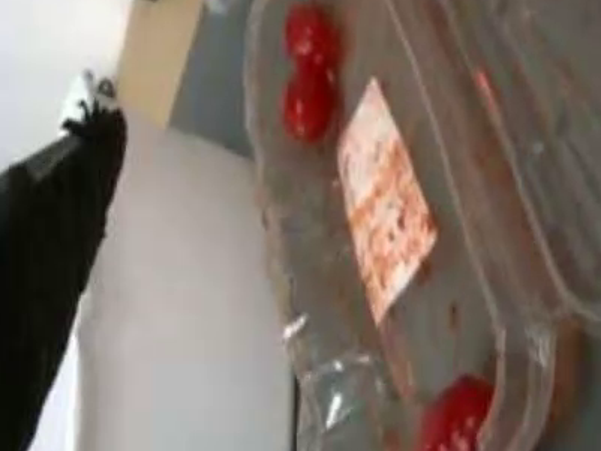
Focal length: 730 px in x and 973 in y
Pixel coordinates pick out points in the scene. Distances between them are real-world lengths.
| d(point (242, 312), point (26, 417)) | 20.9 cm |
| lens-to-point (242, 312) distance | 31.1 cm |
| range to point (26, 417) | 10.2 cm |
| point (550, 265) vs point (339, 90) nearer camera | point (550, 265) |
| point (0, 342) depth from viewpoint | 9.7 cm |
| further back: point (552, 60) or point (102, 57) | point (102, 57) |
